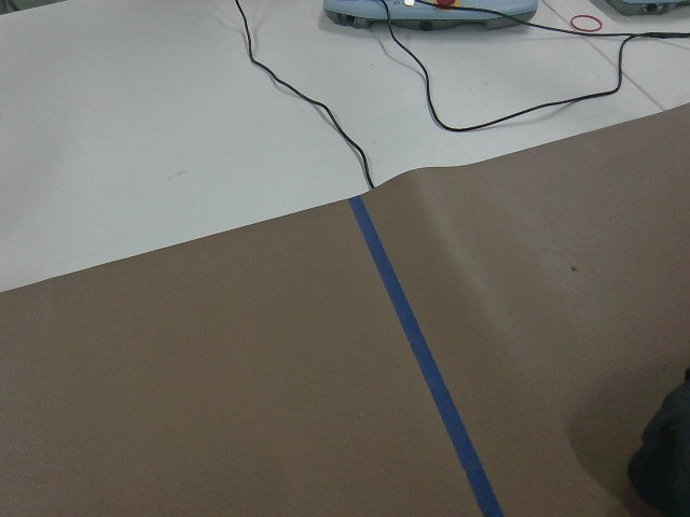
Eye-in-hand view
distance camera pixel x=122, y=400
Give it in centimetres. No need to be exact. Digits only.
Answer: 31
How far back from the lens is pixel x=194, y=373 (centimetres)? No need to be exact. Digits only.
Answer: 32
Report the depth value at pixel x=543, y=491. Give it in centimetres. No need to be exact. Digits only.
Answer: 26
